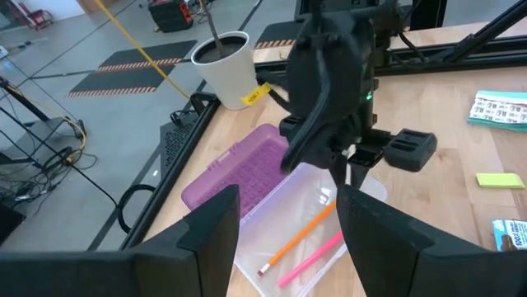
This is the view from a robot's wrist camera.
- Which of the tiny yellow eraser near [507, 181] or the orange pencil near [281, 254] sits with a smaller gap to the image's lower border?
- the orange pencil
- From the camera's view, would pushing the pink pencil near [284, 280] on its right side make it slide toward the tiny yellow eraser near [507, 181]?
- no
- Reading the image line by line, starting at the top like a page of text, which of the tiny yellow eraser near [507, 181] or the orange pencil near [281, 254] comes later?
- the orange pencil
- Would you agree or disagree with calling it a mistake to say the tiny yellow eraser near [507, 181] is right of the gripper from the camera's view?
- disagree
